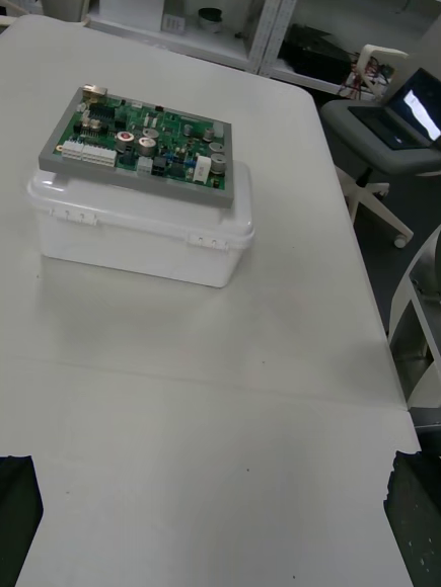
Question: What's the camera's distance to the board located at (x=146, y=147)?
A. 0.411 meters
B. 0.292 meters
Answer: A

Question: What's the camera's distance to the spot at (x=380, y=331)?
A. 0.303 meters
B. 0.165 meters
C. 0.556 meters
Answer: C

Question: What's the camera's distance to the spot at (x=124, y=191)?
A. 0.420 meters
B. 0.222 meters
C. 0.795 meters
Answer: A

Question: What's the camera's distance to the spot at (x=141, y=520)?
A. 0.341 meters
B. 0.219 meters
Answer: A

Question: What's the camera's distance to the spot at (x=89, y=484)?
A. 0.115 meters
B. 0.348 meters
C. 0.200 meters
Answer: B

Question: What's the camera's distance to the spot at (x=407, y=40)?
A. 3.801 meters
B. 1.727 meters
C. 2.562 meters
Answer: C

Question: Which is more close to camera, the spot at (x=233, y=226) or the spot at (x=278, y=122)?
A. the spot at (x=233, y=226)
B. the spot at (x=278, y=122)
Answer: A

